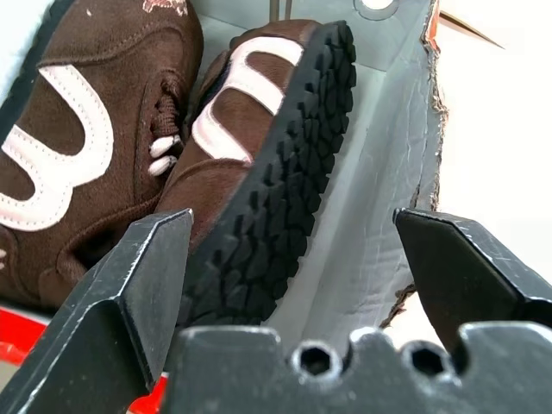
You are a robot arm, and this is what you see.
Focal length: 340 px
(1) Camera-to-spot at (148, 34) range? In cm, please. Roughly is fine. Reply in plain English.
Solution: Maybe 18 centimetres.
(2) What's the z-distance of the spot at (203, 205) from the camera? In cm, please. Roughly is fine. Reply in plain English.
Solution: Roughly 13 centimetres from the viewpoint.
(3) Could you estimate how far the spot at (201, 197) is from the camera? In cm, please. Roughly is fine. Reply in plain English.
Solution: It's roughly 13 centimetres from the lens.
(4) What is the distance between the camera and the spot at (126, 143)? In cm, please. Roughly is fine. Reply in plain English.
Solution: The camera is 17 centimetres from the spot at (126, 143).
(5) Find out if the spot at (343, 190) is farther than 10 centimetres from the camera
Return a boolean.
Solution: true
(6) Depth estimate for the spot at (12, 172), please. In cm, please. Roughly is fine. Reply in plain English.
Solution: Somewhere near 15 centimetres.
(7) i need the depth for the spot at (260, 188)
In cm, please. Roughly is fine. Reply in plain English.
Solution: The camera is 13 centimetres from the spot at (260, 188).
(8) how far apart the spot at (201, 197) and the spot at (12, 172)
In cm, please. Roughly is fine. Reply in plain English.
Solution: Close to 9 centimetres.
